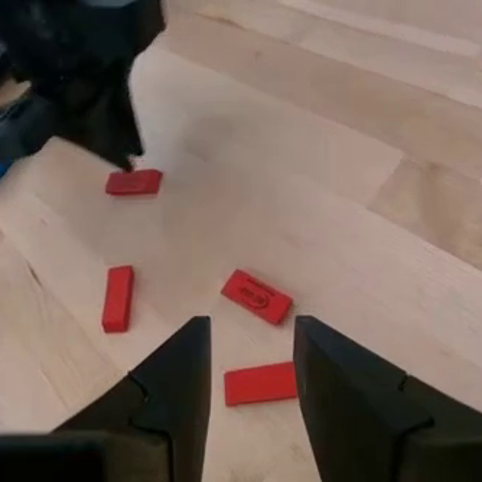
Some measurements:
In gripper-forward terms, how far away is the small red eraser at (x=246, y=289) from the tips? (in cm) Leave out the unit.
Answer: 18.6
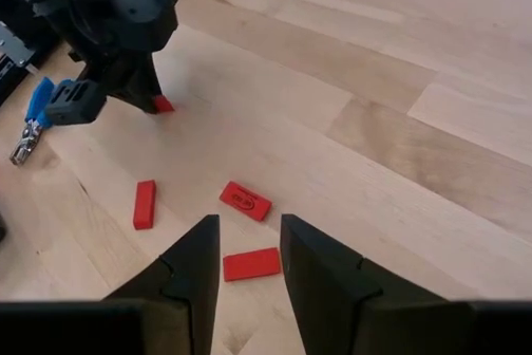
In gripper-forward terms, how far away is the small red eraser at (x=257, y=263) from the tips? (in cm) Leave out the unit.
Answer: 13.7
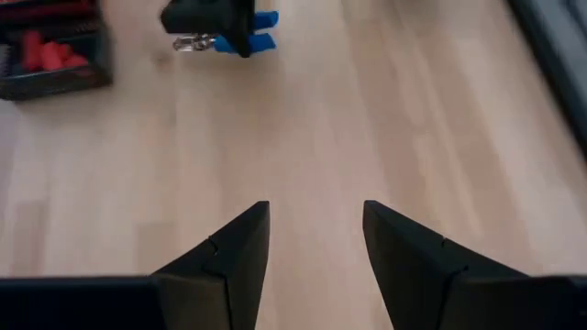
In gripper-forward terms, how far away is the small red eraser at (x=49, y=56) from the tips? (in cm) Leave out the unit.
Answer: 29.9
